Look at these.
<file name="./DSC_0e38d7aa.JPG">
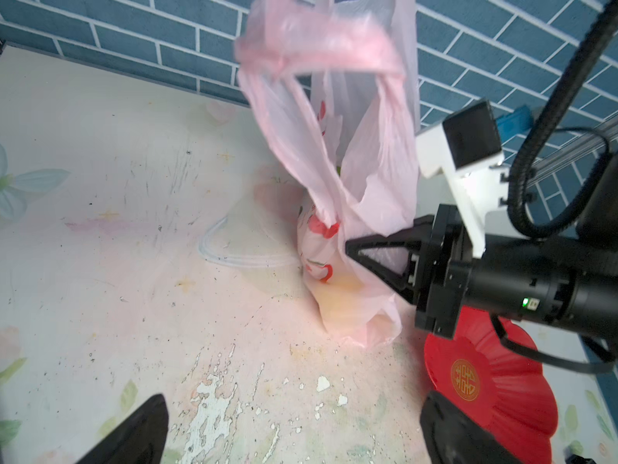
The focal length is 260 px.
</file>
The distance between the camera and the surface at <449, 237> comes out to twenty centimetres.
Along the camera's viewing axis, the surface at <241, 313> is thirty-six centimetres out.
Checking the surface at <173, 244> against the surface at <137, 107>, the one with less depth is the surface at <173, 244>.
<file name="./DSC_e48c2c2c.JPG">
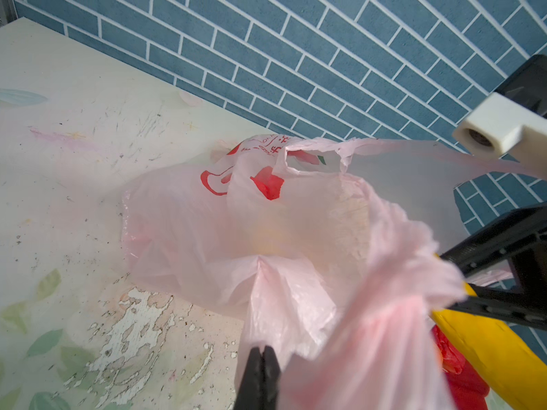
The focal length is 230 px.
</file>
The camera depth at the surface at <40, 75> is thirty-eight centimetres.
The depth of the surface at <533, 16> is fifty-six centimetres.
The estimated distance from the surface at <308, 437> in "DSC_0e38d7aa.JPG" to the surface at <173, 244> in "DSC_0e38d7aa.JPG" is thirty-one centimetres.
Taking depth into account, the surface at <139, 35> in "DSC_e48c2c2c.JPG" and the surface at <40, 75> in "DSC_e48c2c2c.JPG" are twenty-one centimetres apart.
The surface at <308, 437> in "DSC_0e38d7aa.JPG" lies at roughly thirty-two centimetres from the camera.
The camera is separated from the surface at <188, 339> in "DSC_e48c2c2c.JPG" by twenty-five centimetres.
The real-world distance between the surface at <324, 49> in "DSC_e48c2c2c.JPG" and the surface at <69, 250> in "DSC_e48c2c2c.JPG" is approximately sixty centimetres.
